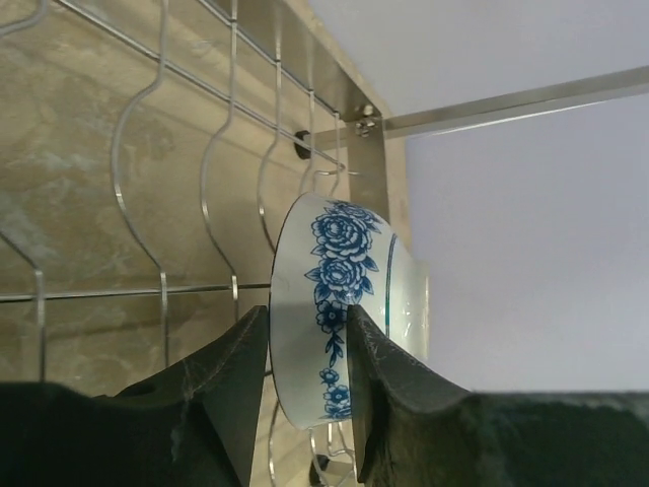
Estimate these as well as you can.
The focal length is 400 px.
quick q: the surface at [28, 153] farther from cam than the surface at [380, 145]?

No

How far away from the viewer does the surface at [138, 103] sit? A rough figure will do.

Around 185 mm

Of the surface at [615, 316] and the surface at [135, 331], which is a longer way from the camera?

The surface at [615, 316]

I'd like to know which is nearer the camera: the surface at [518, 374] or the surface at [185, 96].

The surface at [185, 96]

how far is the surface at [135, 331] from the surface at [138, 103] in real life
A rough figure will do.

Around 106 mm

what's the real distance the surface at [185, 96] to the surface at [518, 374]
A rough figure will do.

Around 611 mm

Estimate the true distance between the surface at [615, 316] and the surface at [28, 153]. A rough figure will do.

Around 687 mm

